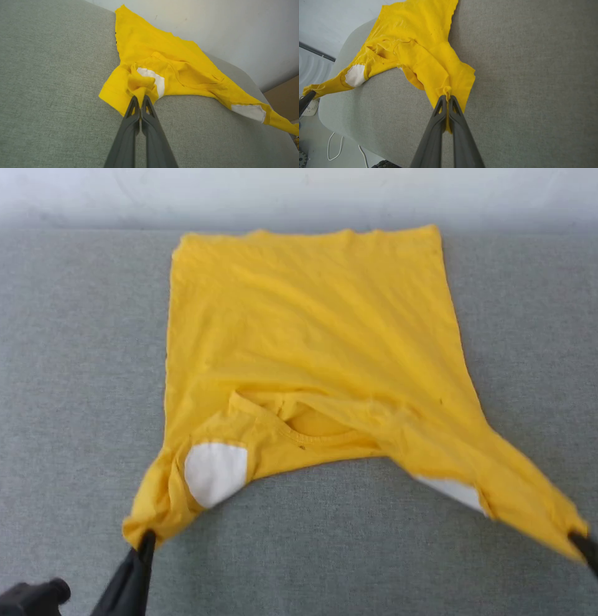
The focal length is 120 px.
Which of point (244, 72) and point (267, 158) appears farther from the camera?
point (244, 72)

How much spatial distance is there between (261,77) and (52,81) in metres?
1.197

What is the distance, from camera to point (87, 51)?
216mm

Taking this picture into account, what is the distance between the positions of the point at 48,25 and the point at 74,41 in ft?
0.196

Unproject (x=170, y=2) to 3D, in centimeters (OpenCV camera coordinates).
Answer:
(8.2, -32.6, 48.5)

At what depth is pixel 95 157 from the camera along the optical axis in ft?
0.485

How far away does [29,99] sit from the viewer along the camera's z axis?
0.142m

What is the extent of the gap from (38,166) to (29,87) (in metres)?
0.094

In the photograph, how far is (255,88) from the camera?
0.527 meters

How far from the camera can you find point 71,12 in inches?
10.60

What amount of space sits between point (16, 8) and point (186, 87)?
0.369m

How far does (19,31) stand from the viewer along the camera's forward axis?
182mm

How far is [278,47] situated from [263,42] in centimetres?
12.8

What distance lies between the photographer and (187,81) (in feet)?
0.900

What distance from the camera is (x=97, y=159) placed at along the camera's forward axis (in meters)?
0.148

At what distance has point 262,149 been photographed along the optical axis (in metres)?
0.305

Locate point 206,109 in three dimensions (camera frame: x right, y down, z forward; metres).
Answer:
(0.123, 0.056, 0.270)

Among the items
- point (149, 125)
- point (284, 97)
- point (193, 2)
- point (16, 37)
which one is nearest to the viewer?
point (149, 125)

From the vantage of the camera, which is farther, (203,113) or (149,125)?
(203,113)

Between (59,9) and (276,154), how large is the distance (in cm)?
65.1

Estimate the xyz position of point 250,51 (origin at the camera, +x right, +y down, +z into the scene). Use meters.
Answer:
(0.574, -0.185, 0.701)

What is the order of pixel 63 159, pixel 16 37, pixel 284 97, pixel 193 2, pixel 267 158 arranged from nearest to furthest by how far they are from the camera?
pixel 63 159, pixel 16 37, pixel 267 158, pixel 193 2, pixel 284 97
